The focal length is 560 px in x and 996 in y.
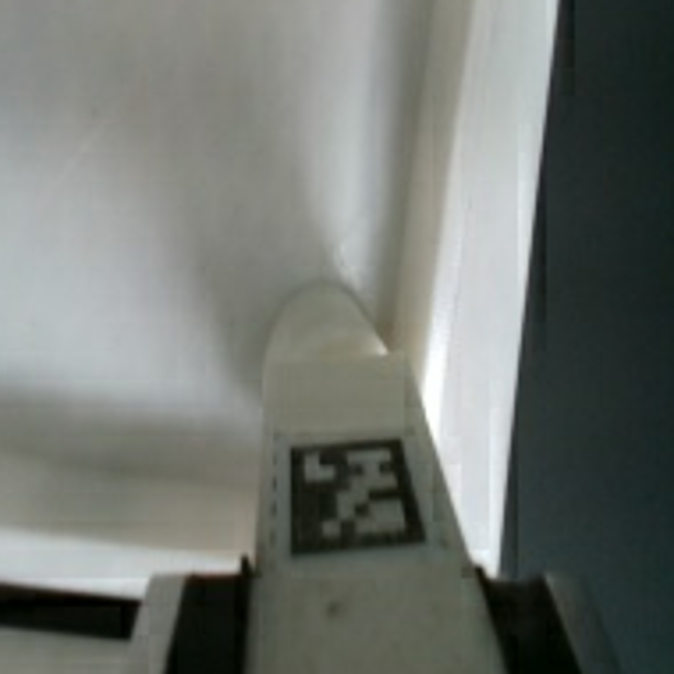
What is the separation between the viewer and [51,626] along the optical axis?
121 millimetres

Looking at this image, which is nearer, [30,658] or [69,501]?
[30,658]

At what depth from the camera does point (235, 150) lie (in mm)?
150

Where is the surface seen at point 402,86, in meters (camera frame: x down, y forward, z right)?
(-0.040, 0.159, 0.019)

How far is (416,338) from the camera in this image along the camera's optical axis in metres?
0.16

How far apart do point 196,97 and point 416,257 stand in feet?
0.21

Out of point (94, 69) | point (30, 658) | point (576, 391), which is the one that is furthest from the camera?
point (576, 391)

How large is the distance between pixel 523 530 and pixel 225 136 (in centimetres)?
11.5

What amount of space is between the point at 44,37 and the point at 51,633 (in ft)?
0.26

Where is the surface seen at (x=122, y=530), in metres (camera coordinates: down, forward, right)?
(0.028, 0.144, -0.055)

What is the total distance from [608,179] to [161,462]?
0.14 meters

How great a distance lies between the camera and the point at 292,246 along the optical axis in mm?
155

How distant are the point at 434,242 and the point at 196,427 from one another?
0.07 metres

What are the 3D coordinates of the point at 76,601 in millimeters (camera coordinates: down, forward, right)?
(32, 122, -57)

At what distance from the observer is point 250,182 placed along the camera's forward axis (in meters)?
0.15

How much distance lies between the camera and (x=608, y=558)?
189 millimetres

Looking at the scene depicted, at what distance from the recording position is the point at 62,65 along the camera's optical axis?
5.46 inches

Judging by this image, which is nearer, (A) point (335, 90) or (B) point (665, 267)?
(A) point (335, 90)

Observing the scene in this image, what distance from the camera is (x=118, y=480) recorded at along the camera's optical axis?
14.9 cm

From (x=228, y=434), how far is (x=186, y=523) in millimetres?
17

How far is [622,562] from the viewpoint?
0.19m

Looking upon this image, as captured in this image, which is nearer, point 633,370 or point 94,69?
point 94,69

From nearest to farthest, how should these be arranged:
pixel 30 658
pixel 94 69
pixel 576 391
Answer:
pixel 30 658 → pixel 94 69 → pixel 576 391
